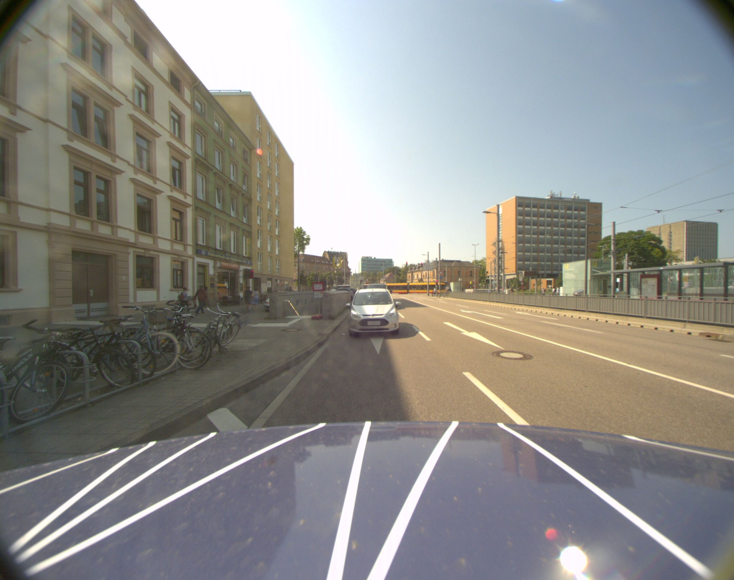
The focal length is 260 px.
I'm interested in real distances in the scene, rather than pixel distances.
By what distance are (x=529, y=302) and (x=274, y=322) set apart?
17.3 meters

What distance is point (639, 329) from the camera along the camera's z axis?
10251mm

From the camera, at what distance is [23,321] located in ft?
31.7

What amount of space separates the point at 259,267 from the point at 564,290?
35.4 meters

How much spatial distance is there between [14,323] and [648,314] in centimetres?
2436

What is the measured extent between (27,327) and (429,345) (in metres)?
14.9

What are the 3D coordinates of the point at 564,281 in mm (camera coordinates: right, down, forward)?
(22537, -1246, 29592)

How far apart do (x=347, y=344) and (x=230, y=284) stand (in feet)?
74.9

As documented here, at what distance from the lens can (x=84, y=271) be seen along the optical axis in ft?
39.4

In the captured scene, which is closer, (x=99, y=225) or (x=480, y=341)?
(x=480, y=341)

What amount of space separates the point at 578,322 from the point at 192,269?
943 inches

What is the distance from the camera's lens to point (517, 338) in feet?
25.6

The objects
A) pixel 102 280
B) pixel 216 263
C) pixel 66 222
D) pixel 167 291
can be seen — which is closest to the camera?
pixel 66 222

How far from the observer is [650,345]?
7.24 metres

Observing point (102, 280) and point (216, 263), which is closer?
point (102, 280)

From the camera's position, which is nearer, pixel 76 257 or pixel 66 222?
pixel 66 222

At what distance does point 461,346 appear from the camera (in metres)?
7.06

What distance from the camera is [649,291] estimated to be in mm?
20258

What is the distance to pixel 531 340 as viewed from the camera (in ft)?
25.1

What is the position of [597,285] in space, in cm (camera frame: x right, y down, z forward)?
(2364, -76, 2661)

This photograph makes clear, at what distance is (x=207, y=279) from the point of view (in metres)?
20.8

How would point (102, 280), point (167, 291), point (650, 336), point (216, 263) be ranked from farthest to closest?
point (216, 263) → point (167, 291) → point (102, 280) → point (650, 336)

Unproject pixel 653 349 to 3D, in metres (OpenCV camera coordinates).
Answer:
(7.41, 1.47, 6.71)
